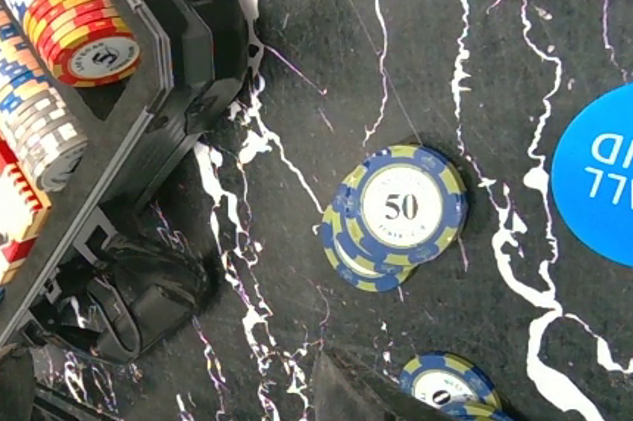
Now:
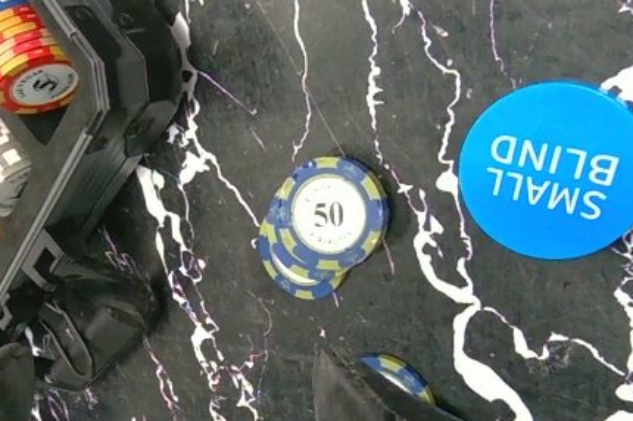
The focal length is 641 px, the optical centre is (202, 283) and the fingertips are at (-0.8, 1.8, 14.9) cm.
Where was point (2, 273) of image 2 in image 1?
[52, 246]
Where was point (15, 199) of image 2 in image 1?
[69, 174]
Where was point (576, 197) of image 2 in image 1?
out of view
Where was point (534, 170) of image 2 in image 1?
out of view
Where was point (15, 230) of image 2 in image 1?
[67, 205]
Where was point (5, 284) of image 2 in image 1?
[55, 259]
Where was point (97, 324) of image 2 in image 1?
[147, 302]
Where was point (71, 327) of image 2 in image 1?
[119, 302]
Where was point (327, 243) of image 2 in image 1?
[397, 237]
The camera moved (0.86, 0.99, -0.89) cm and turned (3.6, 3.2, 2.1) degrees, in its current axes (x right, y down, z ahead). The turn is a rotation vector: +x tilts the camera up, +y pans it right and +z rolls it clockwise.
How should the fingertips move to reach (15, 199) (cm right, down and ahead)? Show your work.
Same point in image 1: (69, 174)
Lens distortion: small
Corrected for the turn = (69, 174) rotated by (-3.6, -3.2, -2.1) degrees = (29, 219)
Shift in y = 219 - 199 = 20 px
Pixels from centre = 219 - 283 = -64 px
Depth = (focal length * move down - pixels from centre * move ahead) / shift = (641 * 0.99 - (-64) * (-0.89)) / 20 = (634.59 - 56.96) / 20 = 577.63 / 20 = 28.9 cm
Right of the camera = (x - centre x) * depth / focal length = (15 - 202) * 28.9 / 641 = -8.4 cm
Down from the camera = (y - centre y) * depth / focal length = (199 - 283) * 28.9 / 641 = -3.8 cm
From the fingertips = (right, down, depth) - fingertips = (-8.4, -3.8, 28.9) - (-0.8, 1.8, 14.9) = (-7.6, -5.6, 14.0) cm
Between the fingers? no
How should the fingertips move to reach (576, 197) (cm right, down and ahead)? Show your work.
Same point in image 1: out of view, so can't triangulate
Estimated depth ≈ 17.3 cm
Right of the camera = (x - centre x) * depth / focal length = (576 - 202) * 17.3 / 641 = 10.1 cm
Down from the camera = (y - centre y) * depth / focal length = (197 - 283) * 17.3 / 641 = -2.3 cm
From the fingertips = (right, down, depth) - fingertips = (10.1, -2.3, 17.3) - (-0.8, 1.8, 14.9) = (10.9, -4.1, 2.4) cm
Between the fingers? no
